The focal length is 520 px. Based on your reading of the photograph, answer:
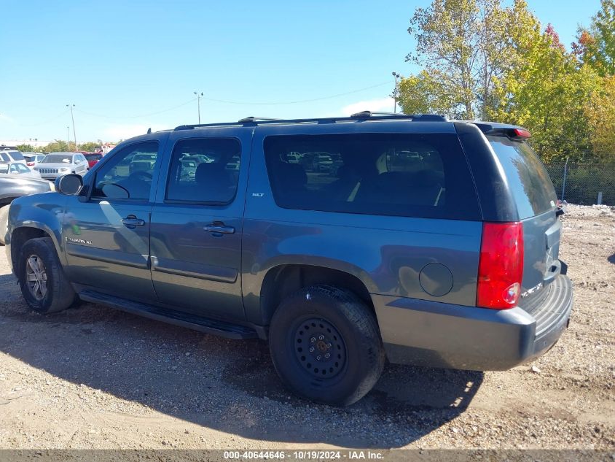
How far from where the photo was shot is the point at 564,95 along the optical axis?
79.5 feet

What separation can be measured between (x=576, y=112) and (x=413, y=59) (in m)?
7.79

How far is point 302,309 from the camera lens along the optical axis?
368 cm

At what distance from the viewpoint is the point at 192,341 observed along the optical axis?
4956 millimetres

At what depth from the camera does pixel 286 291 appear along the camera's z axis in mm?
4043

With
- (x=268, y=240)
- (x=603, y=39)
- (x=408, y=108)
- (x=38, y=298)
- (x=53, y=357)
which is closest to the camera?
(x=268, y=240)

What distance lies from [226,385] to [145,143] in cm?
233

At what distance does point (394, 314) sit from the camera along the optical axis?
333cm

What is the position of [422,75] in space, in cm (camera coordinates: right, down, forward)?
(534, -717, 2422)

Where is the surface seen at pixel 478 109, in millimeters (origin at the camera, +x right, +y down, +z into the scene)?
(8103, -5771, 24865)

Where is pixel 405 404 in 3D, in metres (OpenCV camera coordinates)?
(0.70, 1.24, 3.74)

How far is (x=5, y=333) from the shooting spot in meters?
5.19

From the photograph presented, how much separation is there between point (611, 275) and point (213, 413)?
6071 millimetres

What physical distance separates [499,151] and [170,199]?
2684mm

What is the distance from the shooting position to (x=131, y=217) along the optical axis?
15.3 feet

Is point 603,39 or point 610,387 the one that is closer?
point 610,387

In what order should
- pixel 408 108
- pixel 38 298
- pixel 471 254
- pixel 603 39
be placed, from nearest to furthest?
pixel 471 254
pixel 38 298
pixel 408 108
pixel 603 39

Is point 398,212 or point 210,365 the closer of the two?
point 398,212

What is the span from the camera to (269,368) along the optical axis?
4.35 meters

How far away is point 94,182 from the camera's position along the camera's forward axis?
5.15 metres

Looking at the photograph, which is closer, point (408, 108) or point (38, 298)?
point (38, 298)

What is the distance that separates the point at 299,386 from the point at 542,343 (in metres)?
1.65

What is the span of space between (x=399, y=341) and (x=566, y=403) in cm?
137
